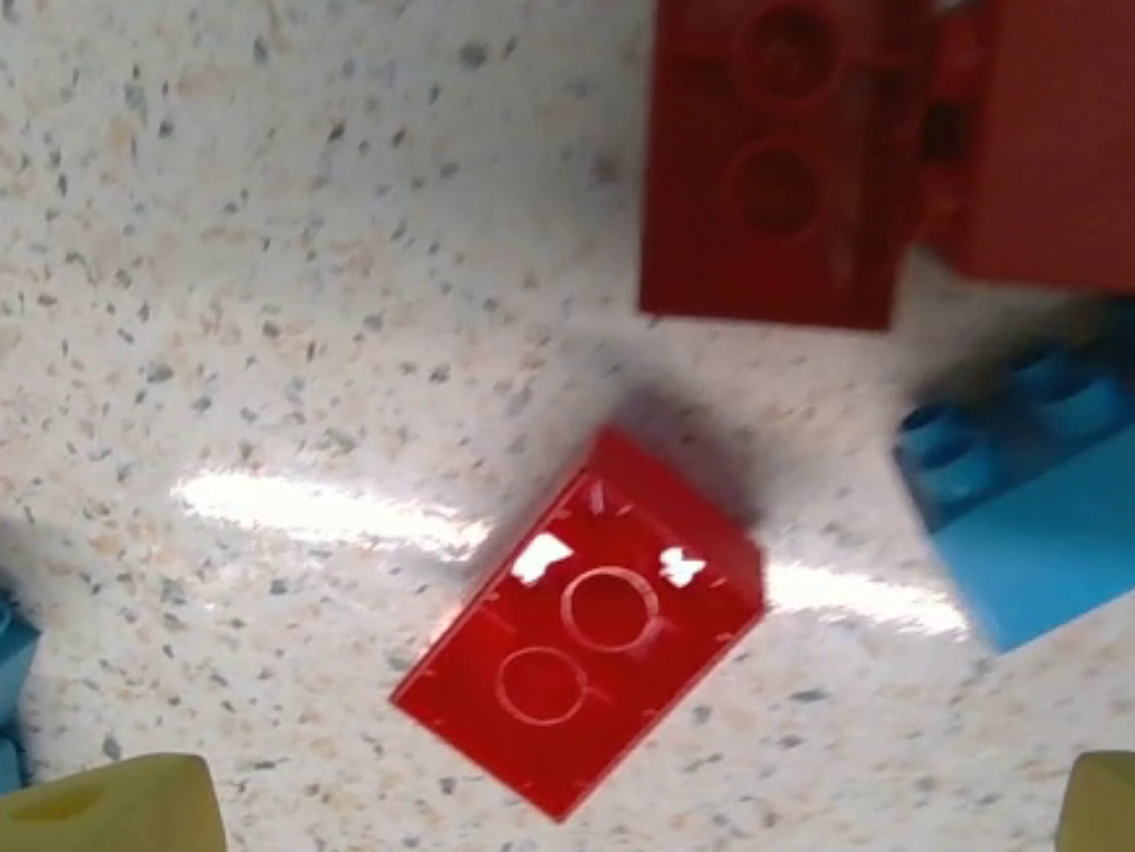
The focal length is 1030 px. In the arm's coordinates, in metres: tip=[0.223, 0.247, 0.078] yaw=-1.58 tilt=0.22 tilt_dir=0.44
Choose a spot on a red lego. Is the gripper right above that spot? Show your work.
Red lego: pixel (633, 585)
Going straight down, the gripper lands at: (670, 589)
Gap right in the picture ~ -0.006 m
Gap up in the picture ~ 0.000 m
Picture right, in the arm's axes = (cos(yaw), sin(yaw)) = (cos(-1.58), sin(-1.58)) = (-0.009, -1.000)
Picture up, in the arm's axes = (-sin(yaw), cos(yaw)) = (1.000, -0.009)
Move = gap right * picture right + gap up * picture up = -0.006 * (-0.009, -1.000) + 0.000 * (1.000, -0.009) = (0.000, 0.006) m
Goal = tip + move = (0.223, 0.247) + (0.000, 0.006) = (0.223, 0.253) m
Length of the move = sqrt(0.000**2 + 0.006**2) = 0.006 m
Lined up (within 0.02 m)? 0.006 < 0.02, so yes
